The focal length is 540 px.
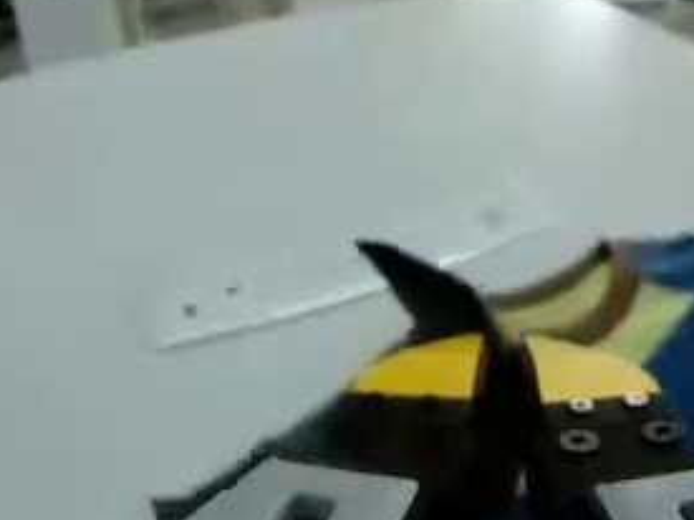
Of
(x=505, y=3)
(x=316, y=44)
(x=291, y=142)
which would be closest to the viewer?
(x=291, y=142)

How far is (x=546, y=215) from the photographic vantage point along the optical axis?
382 millimetres

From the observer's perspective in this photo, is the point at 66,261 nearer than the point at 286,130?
Yes

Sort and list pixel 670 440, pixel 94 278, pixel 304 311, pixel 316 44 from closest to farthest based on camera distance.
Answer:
pixel 670 440
pixel 304 311
pixel 94 278
pixel 316 44

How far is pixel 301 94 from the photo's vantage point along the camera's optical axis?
22.78 inches

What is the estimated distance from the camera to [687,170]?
39.4 cm

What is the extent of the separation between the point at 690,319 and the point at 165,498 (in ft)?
1.04

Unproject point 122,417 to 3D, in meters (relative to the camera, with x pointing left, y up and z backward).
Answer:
(0.137, -0.099, -0.294)

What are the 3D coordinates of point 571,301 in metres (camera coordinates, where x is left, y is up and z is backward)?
(-0.135, -0.030, -0.312)

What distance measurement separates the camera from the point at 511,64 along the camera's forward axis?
594 millimetres

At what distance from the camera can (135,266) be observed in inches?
15.44

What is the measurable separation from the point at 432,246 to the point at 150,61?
0.55 meters

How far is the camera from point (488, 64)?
599 millimetres

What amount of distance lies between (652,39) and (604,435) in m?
0.76

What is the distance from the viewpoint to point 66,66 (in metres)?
0.74

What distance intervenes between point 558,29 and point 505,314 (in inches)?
21.93

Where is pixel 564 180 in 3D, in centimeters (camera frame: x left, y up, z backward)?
(-17.7, 6.2, -41.2)

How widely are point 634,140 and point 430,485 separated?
18.45 inches

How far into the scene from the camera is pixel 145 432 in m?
0.29

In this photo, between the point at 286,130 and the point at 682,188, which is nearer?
the point at 682,188

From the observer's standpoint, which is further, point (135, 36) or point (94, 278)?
point (135, 36)

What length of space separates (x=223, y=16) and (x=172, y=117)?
297.9 cm

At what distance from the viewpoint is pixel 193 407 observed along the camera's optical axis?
0.30 meters
